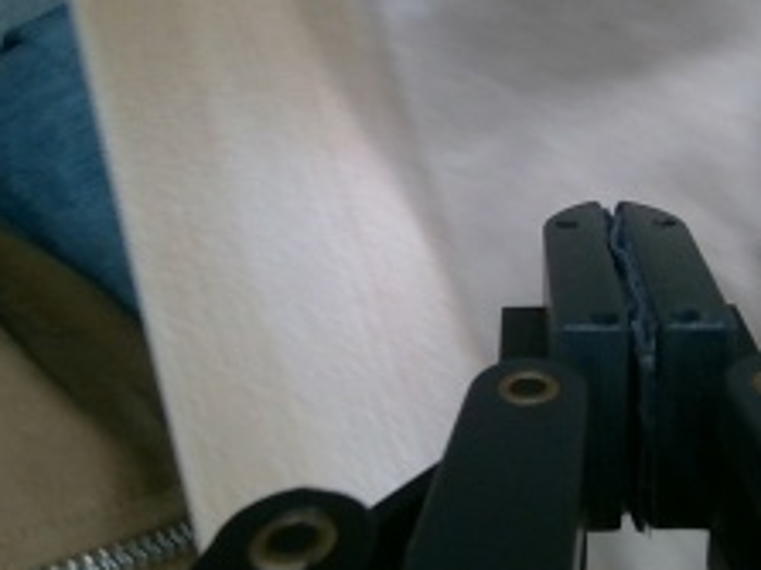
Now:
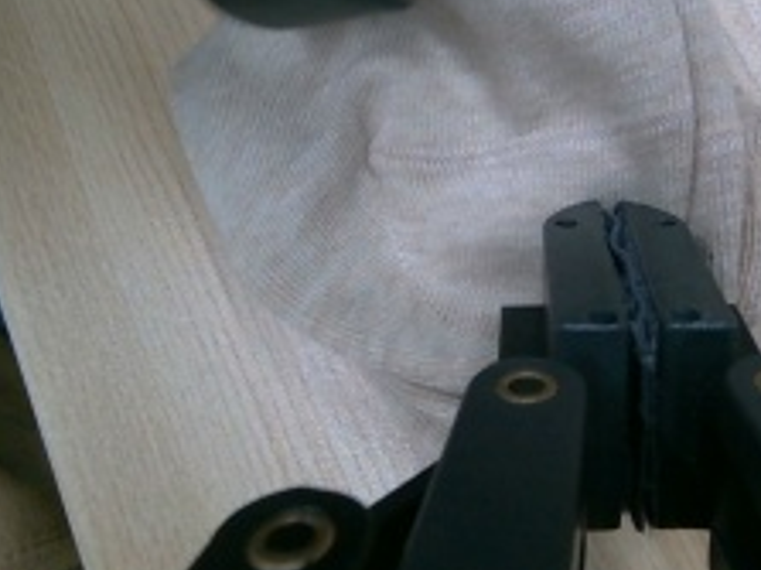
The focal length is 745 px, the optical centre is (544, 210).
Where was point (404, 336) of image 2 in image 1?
hidden
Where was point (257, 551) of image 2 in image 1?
on the gripper
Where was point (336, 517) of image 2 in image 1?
on the gripper
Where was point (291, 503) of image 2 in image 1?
on the gripper
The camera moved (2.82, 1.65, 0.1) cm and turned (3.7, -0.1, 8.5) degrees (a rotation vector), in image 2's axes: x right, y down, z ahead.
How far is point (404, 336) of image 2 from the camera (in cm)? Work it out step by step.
In image 1: hidden, so can't triangulate
Depth by eye: about 10.5 cm
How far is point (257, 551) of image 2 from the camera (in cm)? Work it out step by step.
In image 1: it moves with the camera, so can't triangulate
Depth by eye: about 4.9 cm
